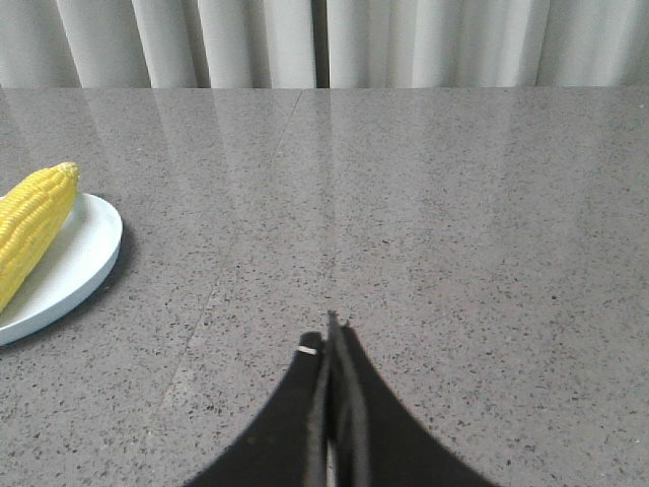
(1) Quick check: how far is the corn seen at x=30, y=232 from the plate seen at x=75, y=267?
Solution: About 4.0 cm
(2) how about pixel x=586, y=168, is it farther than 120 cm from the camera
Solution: No
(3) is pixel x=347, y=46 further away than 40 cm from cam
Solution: Yes
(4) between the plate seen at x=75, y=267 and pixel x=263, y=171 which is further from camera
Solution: Pixel x=263, y=171
